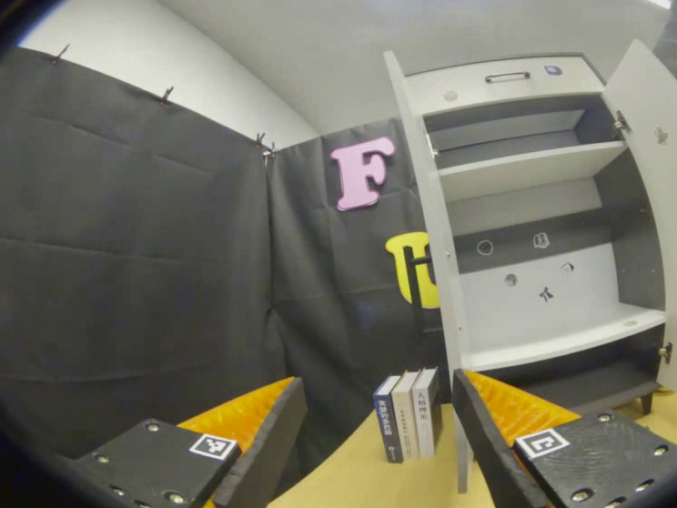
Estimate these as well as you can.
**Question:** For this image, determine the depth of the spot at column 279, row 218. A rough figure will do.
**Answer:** 505 millimetres

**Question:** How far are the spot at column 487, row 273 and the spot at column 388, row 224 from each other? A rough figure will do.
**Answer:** 192 millimetres

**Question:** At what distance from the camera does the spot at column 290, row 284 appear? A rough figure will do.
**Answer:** 491 millimetres

